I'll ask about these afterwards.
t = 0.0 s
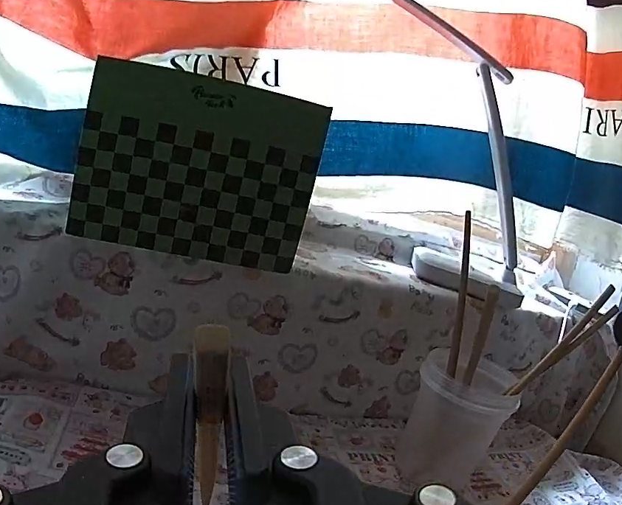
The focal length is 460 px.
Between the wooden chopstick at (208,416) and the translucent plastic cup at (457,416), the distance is 28.6 cm.
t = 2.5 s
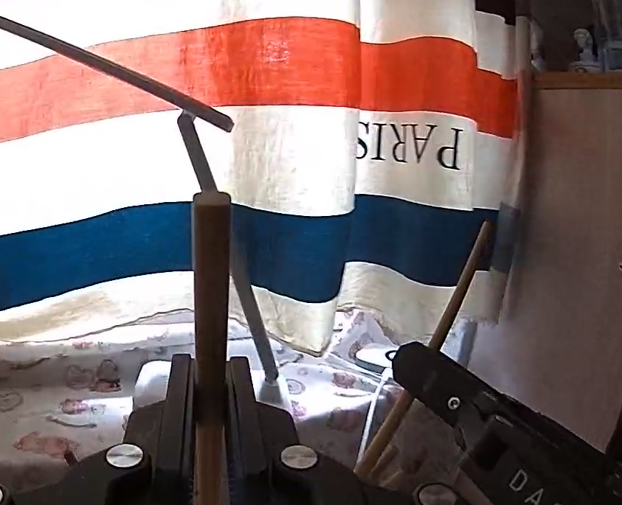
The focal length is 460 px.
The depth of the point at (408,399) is 18.9 cm.
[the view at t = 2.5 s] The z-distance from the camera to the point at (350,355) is 50.3 cm.
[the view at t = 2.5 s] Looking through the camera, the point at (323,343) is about 35.5 cm away.
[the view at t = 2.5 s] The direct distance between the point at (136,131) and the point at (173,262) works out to 12.0 cm.
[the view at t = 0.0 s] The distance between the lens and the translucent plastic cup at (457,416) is 33.5 cm.
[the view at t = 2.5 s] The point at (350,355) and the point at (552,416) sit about 24.2 cm from each other.
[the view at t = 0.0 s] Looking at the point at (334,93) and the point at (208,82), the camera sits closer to the point at (208,82).
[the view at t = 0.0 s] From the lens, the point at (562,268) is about 64.7 cm away.
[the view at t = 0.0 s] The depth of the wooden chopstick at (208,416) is 10.5 cm.
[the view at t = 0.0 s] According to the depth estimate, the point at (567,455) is 44.1 cm from the camera.
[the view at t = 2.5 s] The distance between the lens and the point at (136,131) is 33.3 cm.
